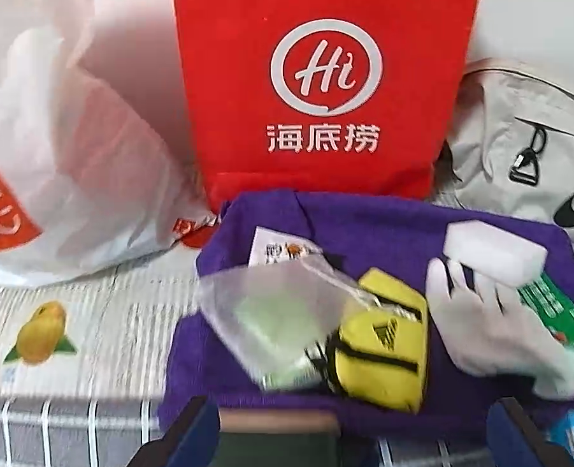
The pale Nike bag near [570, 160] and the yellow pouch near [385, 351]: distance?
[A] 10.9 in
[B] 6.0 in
[A]
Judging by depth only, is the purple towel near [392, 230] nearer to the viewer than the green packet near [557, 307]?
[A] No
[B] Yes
[A]
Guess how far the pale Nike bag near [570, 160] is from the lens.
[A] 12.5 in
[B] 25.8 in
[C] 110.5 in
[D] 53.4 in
[A]
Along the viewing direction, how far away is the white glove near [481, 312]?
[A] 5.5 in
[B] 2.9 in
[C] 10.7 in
[C]
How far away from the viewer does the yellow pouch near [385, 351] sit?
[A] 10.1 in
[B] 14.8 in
[A]
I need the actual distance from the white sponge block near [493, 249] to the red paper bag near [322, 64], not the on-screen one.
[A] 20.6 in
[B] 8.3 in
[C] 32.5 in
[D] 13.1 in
[B]
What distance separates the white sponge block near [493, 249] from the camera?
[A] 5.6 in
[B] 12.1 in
[B]
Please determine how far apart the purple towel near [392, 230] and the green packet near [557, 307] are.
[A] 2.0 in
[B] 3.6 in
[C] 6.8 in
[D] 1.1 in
[C]
